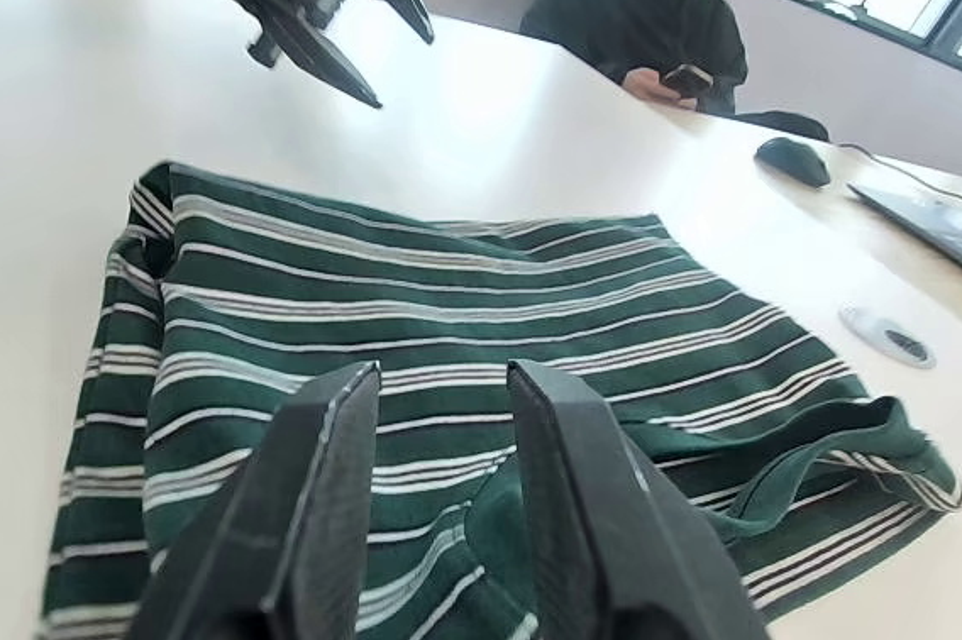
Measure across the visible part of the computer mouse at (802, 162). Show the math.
Actual span ≈ 8.6 cm
Edges: (766, 144), (828, 175)
Apparent span = sqrt((828 - 766)^2 + (175 - 144)^2) = 69 px
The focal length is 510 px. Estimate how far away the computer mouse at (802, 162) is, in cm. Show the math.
Distance = focal length * actual span / apparent span = 510 * 8.6 / 69 = 63.6 cm
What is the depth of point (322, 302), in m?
0.215
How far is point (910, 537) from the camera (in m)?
0.199
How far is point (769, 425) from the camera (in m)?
0.224
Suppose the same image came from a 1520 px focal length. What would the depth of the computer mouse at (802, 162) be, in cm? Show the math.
Distance = focal length * actual span / apparent span = 1520 * 8.6 / 69 = 189.4 cm
